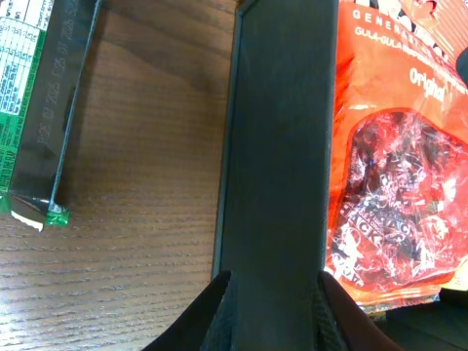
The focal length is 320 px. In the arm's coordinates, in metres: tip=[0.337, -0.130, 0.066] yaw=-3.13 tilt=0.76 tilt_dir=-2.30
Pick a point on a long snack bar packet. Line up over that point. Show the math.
Long snack bar packet: at (11, 156)
Where the gripper would land: (186, 251)
Error right in the picture ~ -0.071 m
Error up in the picture ~ 0.041 m
Picture right, in the arm's axes = (cos(yaw), sin(yaw)) = (cos(-3.13), sin(-3.13)) = (-1.000, -0.012)
Picture up, in the arm's axes = (-sin(yaw), cos(yaw)) = (0.012, -1.000)
Move = error right * picture right + error up * picture up = -0.071 * (-1.000, -0.012) + 0.041 * (0.012, -1.000) = (0.071, -0.040) m
Target = tip + move = (0.337, -0.130) + (0.071, -0.040) = (0.408, -0.170) m
Distance to move = sqrt(0.071**2 + (-0.040)**2) = 0.081 m
Lined up to begin with (within 0.02 m)? 0.081 >= 0.02, so no
